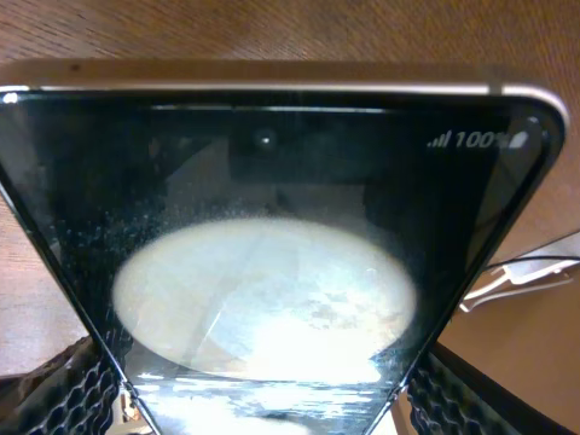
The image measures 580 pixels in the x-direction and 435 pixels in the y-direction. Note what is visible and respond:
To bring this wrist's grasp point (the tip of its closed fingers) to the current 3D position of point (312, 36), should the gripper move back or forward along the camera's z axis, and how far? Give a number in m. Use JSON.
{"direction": "forward", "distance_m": 0.023}

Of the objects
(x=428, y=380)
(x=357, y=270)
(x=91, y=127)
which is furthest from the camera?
(x=428, y=380)

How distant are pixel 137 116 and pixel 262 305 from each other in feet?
0.137

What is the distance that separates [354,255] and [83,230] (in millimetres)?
43

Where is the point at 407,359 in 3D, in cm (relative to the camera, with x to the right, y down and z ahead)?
(2.6, 3.1, 8.7)

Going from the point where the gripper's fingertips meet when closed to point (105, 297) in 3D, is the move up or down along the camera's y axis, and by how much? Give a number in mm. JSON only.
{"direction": "up", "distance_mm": 19}

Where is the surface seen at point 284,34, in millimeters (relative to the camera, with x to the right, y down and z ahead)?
(-2, -53, 114)

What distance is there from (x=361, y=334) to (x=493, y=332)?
0.908 m

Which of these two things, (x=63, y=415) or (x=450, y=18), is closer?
(x=63, y=415)

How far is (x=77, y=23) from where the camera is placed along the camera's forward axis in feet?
0.301

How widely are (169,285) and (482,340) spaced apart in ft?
3.082

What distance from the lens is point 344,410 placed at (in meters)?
0.106

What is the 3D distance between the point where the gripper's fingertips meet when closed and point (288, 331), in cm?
1.9

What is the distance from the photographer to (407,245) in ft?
0.207

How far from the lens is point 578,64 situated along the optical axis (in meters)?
0.171

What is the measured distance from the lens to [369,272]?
6.8 centimetres

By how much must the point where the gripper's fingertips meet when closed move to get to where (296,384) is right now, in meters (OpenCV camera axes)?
(0.007, 0.007, 0.001)

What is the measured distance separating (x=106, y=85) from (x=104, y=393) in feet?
0.226

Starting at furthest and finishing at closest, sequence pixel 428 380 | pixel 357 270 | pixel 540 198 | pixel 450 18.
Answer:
1. pixel 540 198
2. pixel 450 18
3. pixel 428 380
4. pixel 357 270

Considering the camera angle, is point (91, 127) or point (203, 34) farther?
point (203, 34)

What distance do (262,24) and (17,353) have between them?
315mm

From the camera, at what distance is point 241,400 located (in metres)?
0.102

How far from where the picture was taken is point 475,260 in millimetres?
65

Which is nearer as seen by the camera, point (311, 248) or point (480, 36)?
point (311, 248)

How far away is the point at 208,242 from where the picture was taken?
2.47 inches

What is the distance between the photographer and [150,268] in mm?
66

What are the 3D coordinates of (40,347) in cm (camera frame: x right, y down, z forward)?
(-19.4, 10.1, 29.3)
